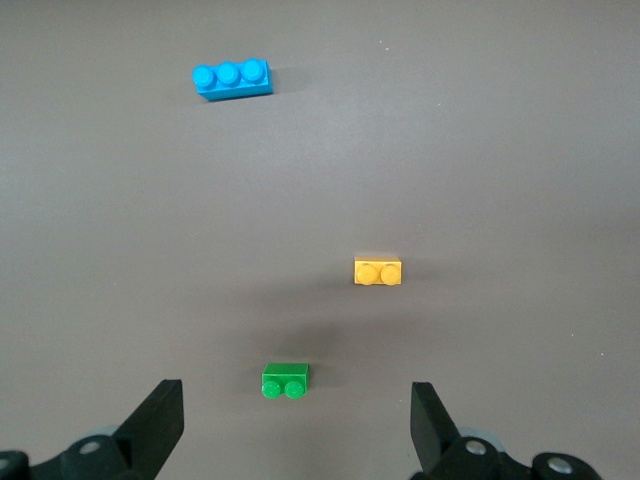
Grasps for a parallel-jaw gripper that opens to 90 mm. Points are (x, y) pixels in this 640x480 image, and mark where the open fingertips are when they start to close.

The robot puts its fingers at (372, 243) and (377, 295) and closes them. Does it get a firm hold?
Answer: Yes

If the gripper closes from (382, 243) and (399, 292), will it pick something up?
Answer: Yes

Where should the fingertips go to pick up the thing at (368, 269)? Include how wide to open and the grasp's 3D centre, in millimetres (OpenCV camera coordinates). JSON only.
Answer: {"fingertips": [[376, 251], [376, 286]], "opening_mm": 49, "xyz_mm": [74, 35, 538]}

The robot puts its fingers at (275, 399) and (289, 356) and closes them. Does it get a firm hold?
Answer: Yes

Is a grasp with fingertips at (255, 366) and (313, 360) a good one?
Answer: No

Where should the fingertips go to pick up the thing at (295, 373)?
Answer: [[281, 400], [286, 356]]

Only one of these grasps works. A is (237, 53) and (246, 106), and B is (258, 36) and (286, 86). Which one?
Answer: A

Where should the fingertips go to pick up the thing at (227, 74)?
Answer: [[232, 60], [238, 101]]

